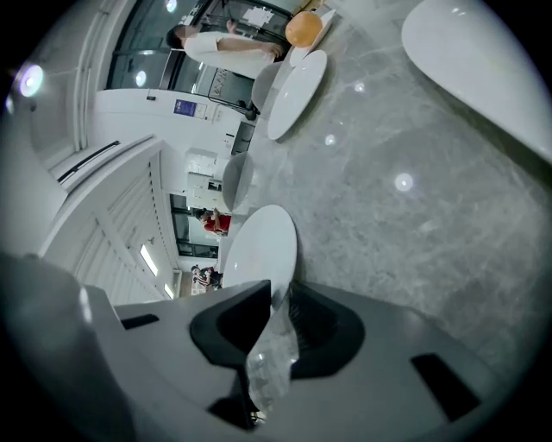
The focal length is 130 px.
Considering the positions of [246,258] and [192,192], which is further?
[192,192]

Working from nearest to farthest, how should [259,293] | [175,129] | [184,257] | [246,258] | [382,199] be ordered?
[382,199]
[259,293]
[246,258]
[175,129]
[184,257]

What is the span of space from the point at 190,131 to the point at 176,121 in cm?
38.0

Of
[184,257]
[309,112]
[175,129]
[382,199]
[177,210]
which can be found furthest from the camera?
[184,257]

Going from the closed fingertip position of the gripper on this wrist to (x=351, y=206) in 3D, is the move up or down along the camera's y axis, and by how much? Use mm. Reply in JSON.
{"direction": "up", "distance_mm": 60}

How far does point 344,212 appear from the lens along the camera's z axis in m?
0.078

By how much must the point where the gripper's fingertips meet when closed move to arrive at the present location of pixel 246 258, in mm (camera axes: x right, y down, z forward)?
(-44, 7, 75)

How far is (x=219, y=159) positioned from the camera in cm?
234.6

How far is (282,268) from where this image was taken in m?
0.121

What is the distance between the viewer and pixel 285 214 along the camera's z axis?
135 millimetres

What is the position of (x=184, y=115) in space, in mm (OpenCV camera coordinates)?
(-1925, -2049, 1792)

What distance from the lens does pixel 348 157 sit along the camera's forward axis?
0.078 meters

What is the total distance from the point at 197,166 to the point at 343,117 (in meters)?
3.027

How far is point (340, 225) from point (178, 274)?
6.197 metres

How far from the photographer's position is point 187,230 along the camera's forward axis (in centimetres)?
376.7

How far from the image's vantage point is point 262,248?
0.155m

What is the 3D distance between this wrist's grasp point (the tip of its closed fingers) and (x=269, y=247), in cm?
4.4

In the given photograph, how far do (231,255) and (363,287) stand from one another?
19.8 cm

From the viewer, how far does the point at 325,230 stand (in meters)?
0.090

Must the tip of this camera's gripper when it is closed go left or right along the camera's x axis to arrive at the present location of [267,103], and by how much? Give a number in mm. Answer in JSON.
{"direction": "left", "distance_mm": 33}

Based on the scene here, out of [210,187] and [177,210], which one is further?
[177,210]

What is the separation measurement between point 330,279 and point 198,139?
10.606 feet

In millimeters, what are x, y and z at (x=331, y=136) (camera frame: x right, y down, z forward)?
(42, -67, 93)

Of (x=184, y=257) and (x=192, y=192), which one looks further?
(x=184, y=257)

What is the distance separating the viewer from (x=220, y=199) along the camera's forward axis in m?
2.887

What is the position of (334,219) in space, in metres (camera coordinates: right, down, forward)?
(0.037, 0.001, 0.085)

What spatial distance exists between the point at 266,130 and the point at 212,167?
2.691 meters
